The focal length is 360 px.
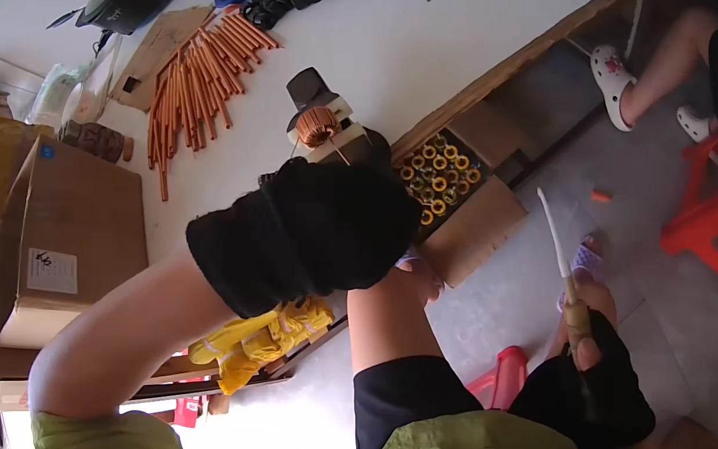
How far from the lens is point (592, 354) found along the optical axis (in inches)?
9.12

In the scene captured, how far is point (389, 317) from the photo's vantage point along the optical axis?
0.522 m

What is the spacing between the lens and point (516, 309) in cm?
89.1

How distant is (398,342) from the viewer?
504mm

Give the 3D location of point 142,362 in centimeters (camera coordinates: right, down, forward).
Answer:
(-13.9, 8.6, 18.7)

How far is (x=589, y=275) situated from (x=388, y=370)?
2.141ft

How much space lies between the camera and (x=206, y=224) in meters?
0.181

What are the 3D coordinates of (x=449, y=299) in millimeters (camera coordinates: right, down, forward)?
(256, 206, 975)

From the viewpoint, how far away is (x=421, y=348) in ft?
1.697

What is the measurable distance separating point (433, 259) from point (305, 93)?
0.654 metres

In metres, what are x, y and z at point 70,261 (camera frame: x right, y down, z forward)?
(-0.348, 0.032, 0.330)

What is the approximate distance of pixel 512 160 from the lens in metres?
0.918

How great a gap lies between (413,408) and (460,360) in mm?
585

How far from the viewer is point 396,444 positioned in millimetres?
380

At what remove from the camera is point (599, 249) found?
826mm
